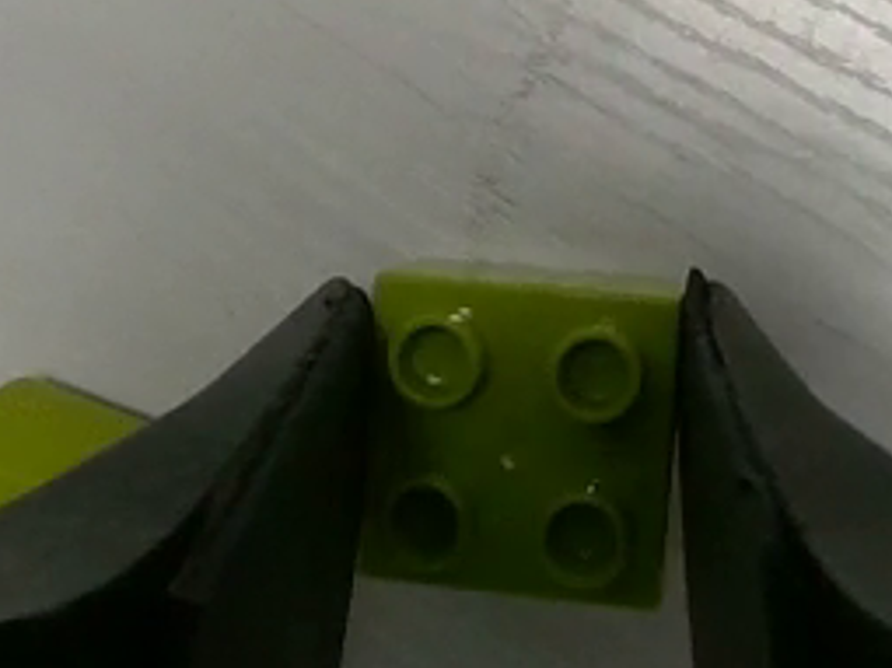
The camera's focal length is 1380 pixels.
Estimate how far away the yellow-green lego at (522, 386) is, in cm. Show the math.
Physical span ≈ 3.2 cm
Endpoints: (510, 592), (530, 274)
Apparent span = sqrt((530 - 510)^2 + (592 - 274)^2) = 319 px
Depth = focal length * physical span / apparent span = 1380 * 3.2 / 319 = 13.8 cm
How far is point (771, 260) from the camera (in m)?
0.152
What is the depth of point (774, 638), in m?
0.072
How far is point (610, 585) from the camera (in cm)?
13.5
